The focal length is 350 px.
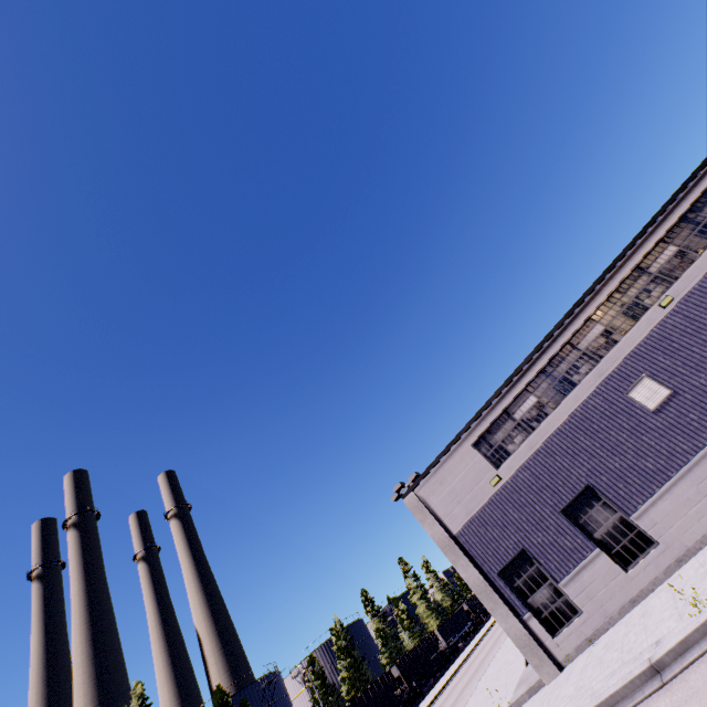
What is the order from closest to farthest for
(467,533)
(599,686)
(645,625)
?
(599,686), (645,625), (467,533)

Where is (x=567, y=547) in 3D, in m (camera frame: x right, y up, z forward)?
(7.87, -7.14, 13.02)

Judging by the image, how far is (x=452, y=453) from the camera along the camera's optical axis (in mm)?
16250

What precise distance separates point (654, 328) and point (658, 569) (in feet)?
27.2

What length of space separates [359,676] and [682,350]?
61849 mm

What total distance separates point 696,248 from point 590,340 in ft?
16.0

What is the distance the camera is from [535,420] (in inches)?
585

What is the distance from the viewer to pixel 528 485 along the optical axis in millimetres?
14227

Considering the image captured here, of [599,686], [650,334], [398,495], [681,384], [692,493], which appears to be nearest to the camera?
[599,686]

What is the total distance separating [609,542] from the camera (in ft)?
41.0

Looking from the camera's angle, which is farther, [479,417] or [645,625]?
[479,417]

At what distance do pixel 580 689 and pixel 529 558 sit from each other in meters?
4.16

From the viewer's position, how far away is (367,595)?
7581 centimetres

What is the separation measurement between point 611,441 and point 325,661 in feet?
221

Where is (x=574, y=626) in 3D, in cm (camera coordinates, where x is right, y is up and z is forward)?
(771, -952, 1230)

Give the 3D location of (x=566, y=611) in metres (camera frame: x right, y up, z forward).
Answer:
(7.62, -9.24, 12.66)

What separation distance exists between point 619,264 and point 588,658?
14.2 metres

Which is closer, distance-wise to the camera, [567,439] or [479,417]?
[567,439]

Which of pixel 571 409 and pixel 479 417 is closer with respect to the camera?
pixel 571 409

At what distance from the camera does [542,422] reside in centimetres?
1454

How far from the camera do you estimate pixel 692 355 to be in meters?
12.5

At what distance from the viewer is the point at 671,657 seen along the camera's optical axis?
25.8 feet

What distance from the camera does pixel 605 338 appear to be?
14.2 metres
